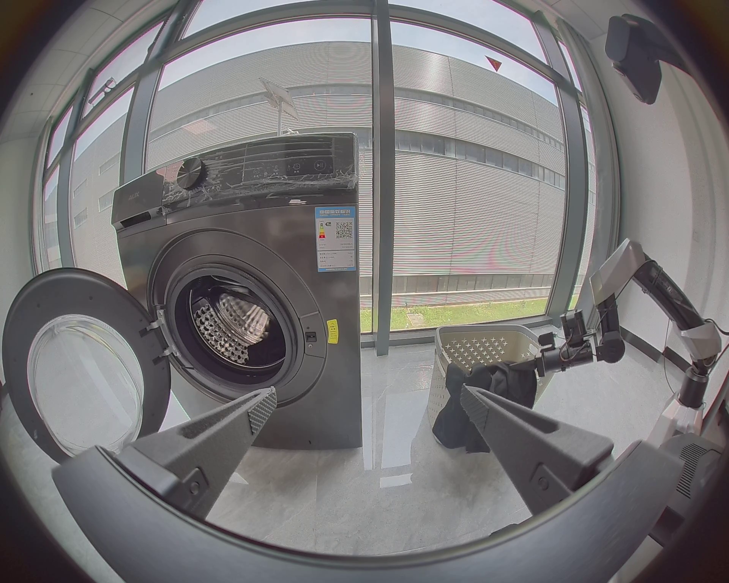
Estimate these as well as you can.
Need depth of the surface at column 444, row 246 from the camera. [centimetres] about 101.6 centimetres
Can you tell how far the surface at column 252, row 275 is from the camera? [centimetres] about 33.4 centimetres
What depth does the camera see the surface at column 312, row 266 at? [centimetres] about 33.3 centimetres
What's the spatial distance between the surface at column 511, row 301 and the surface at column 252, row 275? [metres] about 1.554 metres
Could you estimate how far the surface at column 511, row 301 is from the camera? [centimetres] about 122.5 centimetres
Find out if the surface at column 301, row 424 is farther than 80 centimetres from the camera no
